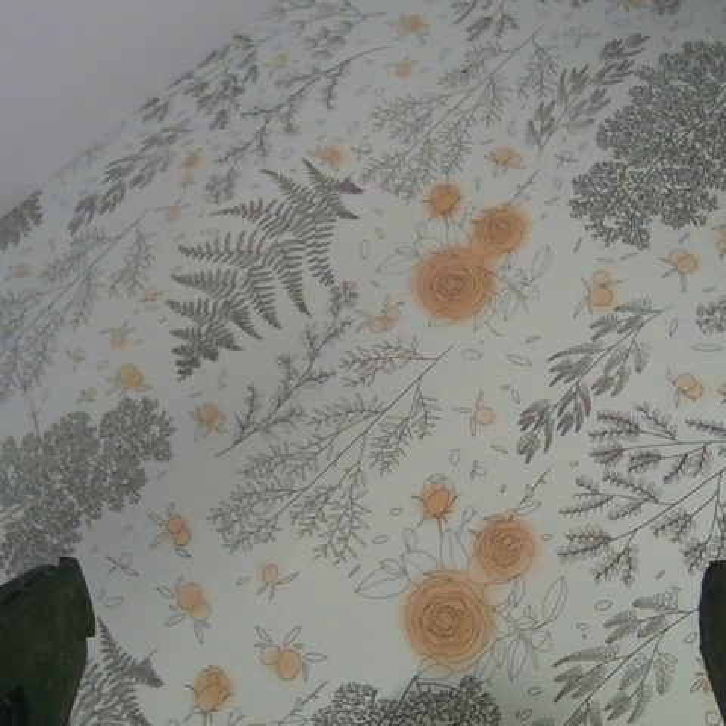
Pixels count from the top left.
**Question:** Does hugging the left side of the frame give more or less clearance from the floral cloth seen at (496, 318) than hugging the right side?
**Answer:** more

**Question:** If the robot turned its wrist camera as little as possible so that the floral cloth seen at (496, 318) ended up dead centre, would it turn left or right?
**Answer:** right

